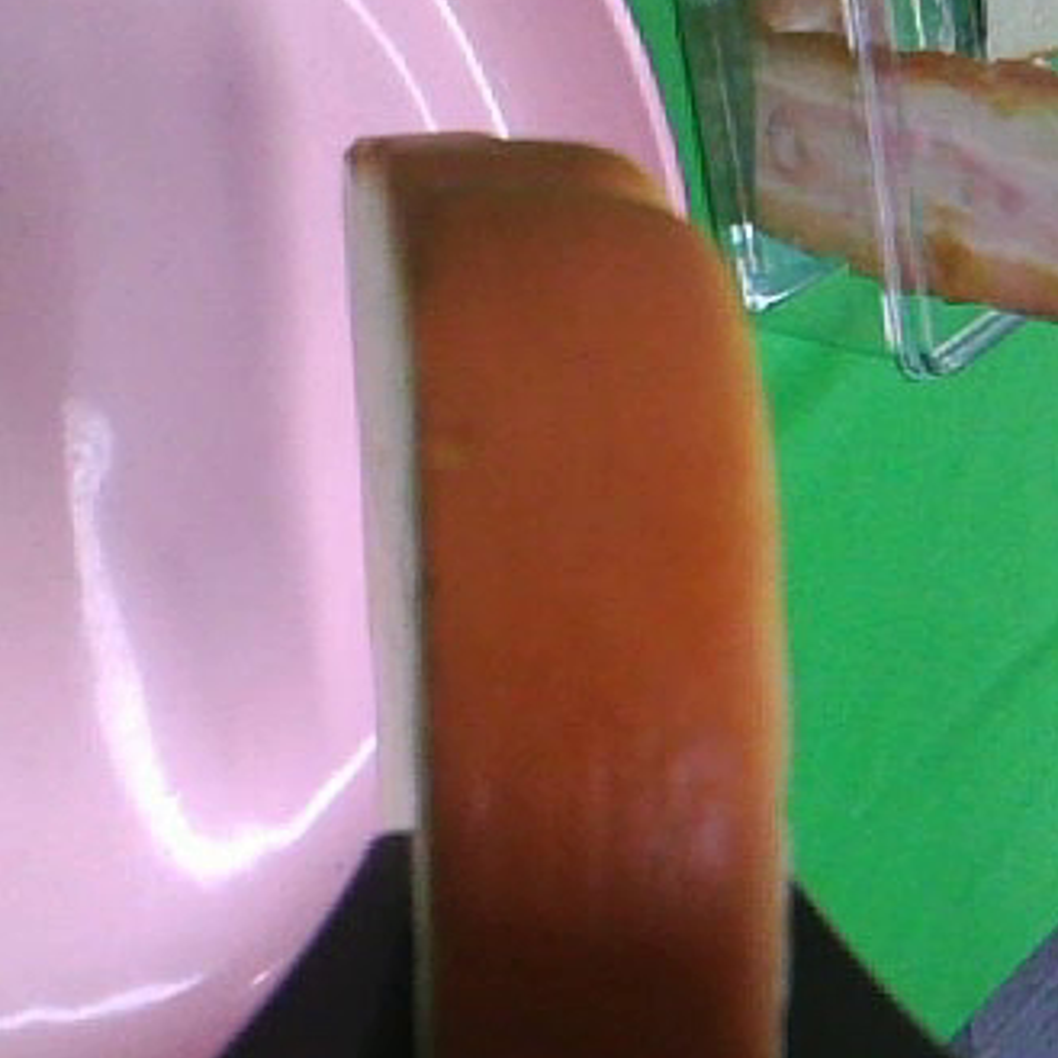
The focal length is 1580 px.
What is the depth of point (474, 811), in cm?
7.3
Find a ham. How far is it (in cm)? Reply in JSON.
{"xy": [995, 210], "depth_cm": 26.9}
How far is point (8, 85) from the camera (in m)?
0.211
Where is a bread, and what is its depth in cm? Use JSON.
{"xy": [574, 493], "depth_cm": 7.4}
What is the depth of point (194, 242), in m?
0.235
